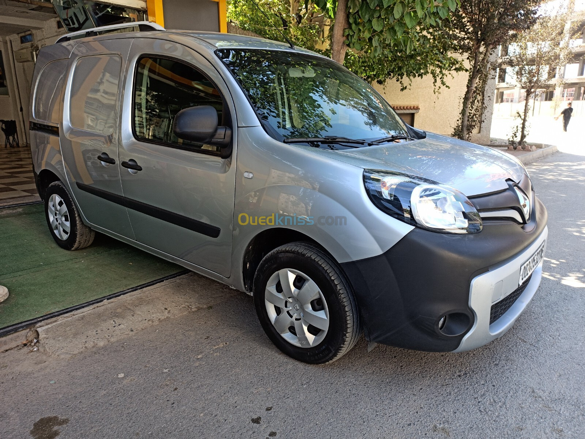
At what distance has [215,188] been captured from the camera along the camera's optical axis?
2.73 metres

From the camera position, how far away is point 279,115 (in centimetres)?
272

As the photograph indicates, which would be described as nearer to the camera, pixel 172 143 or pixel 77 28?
pixel 172 143

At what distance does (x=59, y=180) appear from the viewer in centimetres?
418

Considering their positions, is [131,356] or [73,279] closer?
[131,356]

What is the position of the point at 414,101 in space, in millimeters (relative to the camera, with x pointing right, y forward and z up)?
(4348, 15867, 4198)

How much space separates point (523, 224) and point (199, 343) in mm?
2068

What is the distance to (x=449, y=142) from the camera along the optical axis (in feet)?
10.6

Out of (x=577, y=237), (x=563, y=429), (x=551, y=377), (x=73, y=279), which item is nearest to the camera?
(x=563, y=429)

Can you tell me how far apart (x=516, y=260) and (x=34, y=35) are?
1303 centimetres

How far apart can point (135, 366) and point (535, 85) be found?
14517mm

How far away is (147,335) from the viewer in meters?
2.95

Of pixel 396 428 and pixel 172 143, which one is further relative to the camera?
pixel 172 143

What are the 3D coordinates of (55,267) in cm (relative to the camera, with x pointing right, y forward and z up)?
(-210, 396, -43)

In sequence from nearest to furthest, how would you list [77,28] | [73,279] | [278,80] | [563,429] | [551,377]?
[563,429] → [551,377] → [278,80] → [73,279] → [77,28]

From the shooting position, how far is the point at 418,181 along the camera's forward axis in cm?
223

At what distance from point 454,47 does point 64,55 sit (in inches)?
381

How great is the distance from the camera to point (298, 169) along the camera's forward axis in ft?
7.78

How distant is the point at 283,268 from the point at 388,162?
32.4 inches

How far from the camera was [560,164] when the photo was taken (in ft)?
34.7

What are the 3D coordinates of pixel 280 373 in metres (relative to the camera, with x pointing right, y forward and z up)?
(-0.07, 2.54, -0.88)

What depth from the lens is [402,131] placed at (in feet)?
10.8

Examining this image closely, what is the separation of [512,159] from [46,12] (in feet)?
34.1
